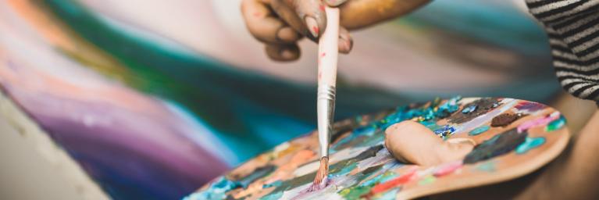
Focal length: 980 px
The maximum extent of the metal ferrule is roughly 4 cm.
To fit around the paintbrush, the fingers should spread 1 cm.
The camera sees the metal ferrule at a depth of 54 cm.
In camera coordinates, the paintbrush has a depth of 55 cm.
